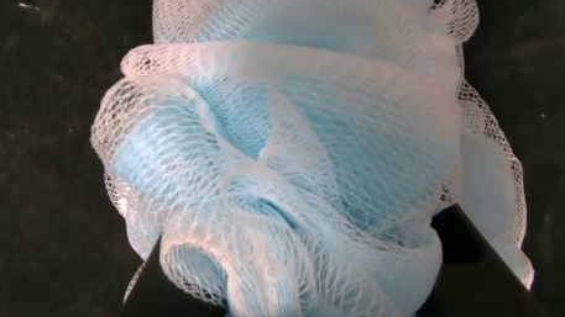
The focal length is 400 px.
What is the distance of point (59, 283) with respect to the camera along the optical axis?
0.462ft

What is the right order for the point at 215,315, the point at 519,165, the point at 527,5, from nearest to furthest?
the point at 215,315 < the point at 527,5 < the point at 519,165

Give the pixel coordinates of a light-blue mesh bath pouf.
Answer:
[302,172]

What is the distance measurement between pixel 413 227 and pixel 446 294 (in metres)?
0.013

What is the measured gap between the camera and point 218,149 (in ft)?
0.254

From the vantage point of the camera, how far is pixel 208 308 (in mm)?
72

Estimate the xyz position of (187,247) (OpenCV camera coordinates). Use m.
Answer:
(-0.018, 0.016, 0.073)

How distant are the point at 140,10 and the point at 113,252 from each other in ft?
0.270

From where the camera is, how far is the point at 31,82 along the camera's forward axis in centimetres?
11.0

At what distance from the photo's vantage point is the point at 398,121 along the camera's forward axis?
76mm

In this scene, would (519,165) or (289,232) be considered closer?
(289,232)

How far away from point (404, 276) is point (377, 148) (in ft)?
0.078

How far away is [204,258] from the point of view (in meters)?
0.073

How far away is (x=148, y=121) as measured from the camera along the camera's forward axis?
0.255ft

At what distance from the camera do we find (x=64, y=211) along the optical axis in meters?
0.129

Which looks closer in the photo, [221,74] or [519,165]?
[221,74]

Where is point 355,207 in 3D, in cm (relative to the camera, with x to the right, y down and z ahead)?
(1.4, 0.9, 7.7)

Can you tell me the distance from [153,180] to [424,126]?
0.176ft
